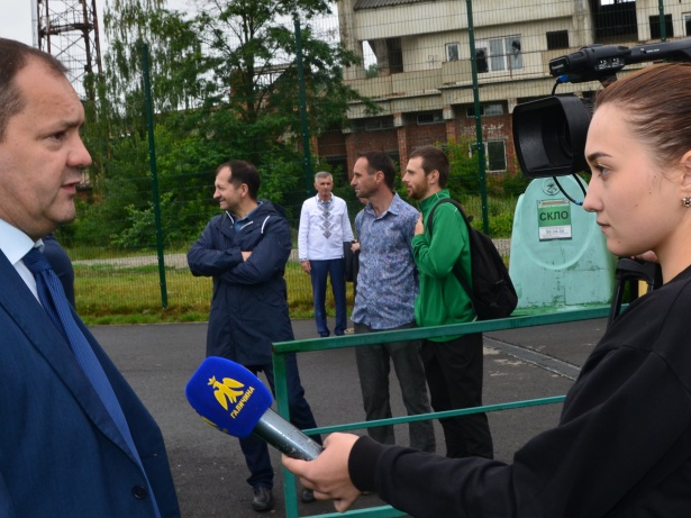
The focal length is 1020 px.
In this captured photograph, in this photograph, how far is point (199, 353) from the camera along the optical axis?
38.0ft

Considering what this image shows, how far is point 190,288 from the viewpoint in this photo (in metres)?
14.5

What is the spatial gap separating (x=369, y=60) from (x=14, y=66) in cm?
3647

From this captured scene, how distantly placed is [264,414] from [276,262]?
448 centimetres

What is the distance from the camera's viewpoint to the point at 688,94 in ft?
5.27

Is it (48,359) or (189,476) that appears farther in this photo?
(189,476)

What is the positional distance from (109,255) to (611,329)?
520 inches

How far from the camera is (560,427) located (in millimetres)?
1520

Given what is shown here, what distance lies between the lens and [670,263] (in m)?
1.63

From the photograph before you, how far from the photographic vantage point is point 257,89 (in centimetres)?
1367

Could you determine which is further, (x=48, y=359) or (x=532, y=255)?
(x=532, y=255)

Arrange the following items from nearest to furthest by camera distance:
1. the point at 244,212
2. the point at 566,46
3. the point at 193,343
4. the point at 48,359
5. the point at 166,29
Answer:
the point at 48,359 < the point at 244,212 < the point at 193,343 < the point at 166,29 < the point at 566,46

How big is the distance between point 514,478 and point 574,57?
0.98 m

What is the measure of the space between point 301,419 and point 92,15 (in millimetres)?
49699

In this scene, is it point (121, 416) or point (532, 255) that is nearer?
point (121, 416)

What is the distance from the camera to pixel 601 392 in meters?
1.52

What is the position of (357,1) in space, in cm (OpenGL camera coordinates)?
(48, 995, -3915)

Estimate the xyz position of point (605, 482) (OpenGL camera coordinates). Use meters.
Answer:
(0.38, -0.32, -1.49)

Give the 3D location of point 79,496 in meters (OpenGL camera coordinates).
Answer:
(-0.45, -0.40, -1.78)

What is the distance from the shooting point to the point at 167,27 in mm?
25252

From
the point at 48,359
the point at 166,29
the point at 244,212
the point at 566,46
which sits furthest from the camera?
the point at 566,46

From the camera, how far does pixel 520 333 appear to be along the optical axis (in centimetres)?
1150

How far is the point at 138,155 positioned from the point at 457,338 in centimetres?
879
